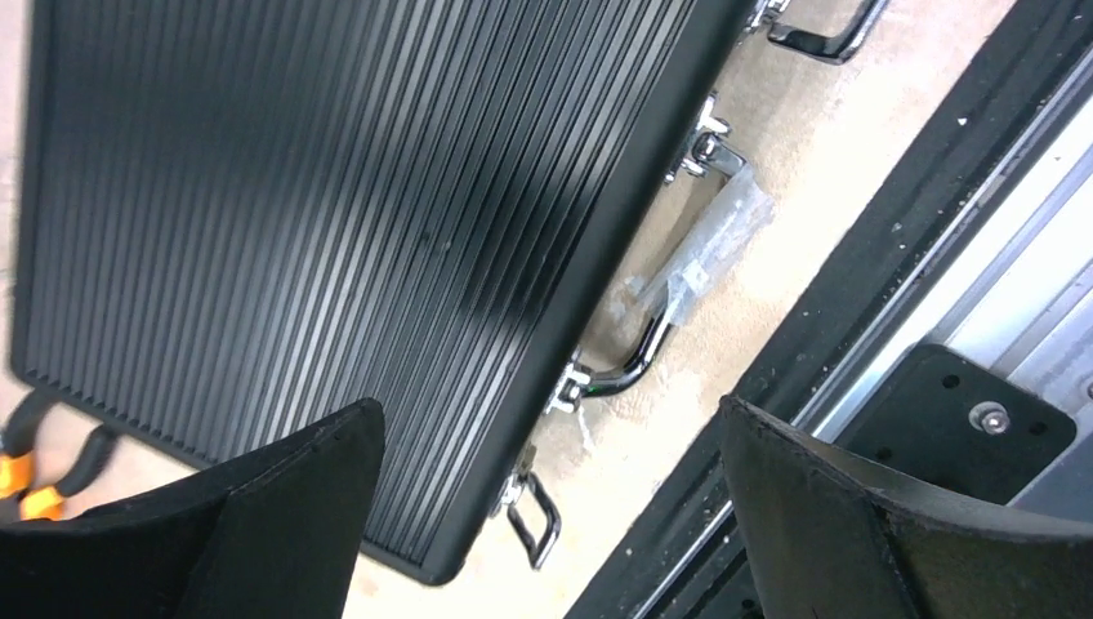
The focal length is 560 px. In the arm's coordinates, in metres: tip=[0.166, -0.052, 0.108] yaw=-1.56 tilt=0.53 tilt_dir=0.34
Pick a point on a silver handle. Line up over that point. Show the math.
Silver handle: pixel (639, 357)
Spot straight below the gripper: (578, 346)
Error right in the picture ≈ 0.021 m
Error up in the picture ≈ -0.020 m
Picture right, in the arm's axes = (cos(yaw), sin(yaw)) = (cos(-1.56), sin(-1.56)) = (0.011, -1.000)
Picture up, in the arm's axes = (-sin(yaw), cos(yaw)) = (1.000, 0.011)
Move = error right × picture right + error up × picture up = 0.021 × (0.011, -1.000) + (-0.020) × (1.000, 0.011) = (-0.020, -0.021) m
Target = tip + move = (0.166, -0.052) + (-0.020, -0.021) = (0.146, -0.073) m
Length of the move = √((-0.020)² + (-0.021)²) = 0.029 m
Lined up to begin with (within 0.02 m)? 0.029 ≥ 0.02, so no
